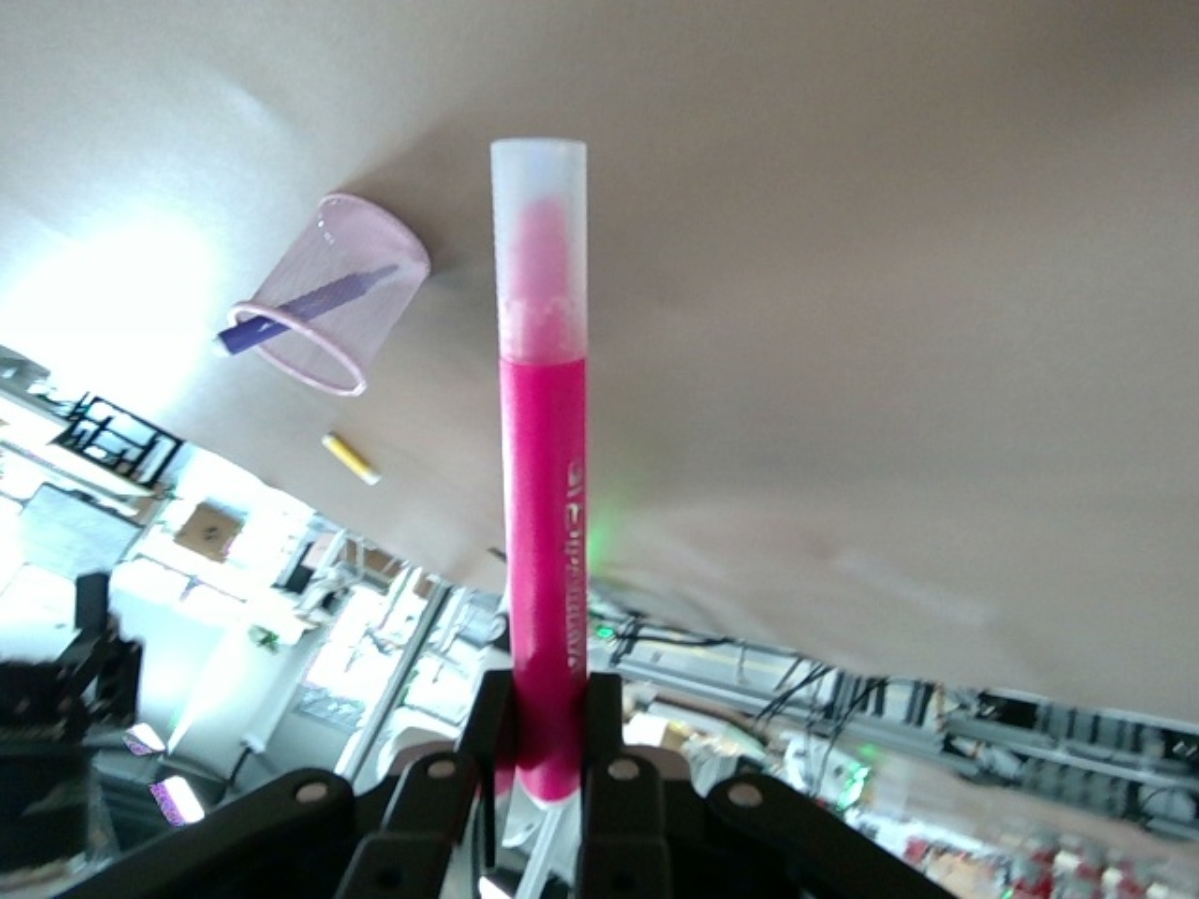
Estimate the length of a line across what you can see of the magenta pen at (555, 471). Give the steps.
Actual size ≈ 1.4 cm
Edge pixels: (504, 471), (585, 471)
Size in pixels = 585 − 504 = 81 px
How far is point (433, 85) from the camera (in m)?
0.339
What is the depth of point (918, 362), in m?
0.381
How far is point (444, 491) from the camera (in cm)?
99.1
